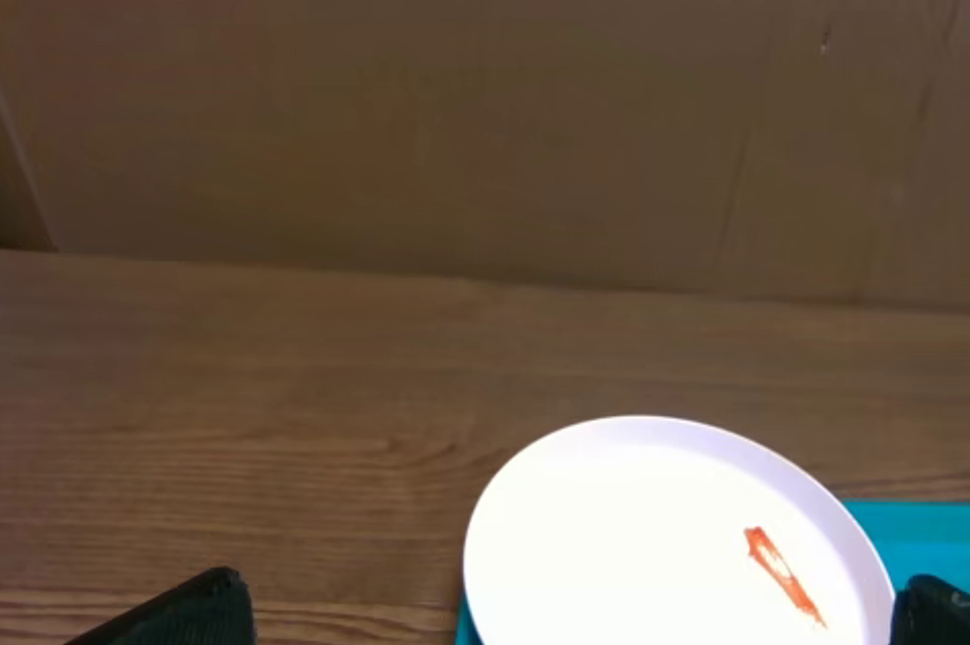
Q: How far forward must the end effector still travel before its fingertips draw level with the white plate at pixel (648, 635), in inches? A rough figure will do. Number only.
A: 5
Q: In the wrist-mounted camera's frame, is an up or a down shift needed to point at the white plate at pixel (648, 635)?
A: down
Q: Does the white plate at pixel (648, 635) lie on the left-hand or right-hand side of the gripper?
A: right
